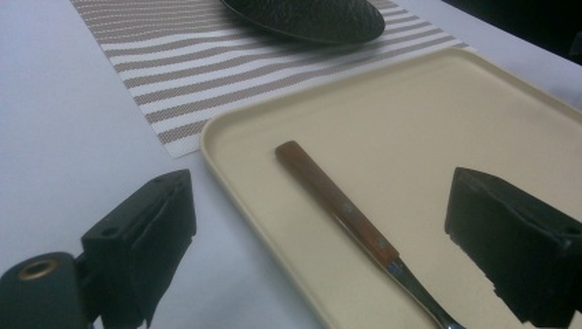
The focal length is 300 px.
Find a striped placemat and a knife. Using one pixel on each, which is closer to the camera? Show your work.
Striped placemat: at (201, 65), depth: about 26.8 cm
Knife: at (294, 158), depth: about 19.6 cm
Compare the depths: 19.6 < 26.8
Closer: knife
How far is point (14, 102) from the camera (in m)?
0.198
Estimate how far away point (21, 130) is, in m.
0.183
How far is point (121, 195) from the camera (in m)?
0.167
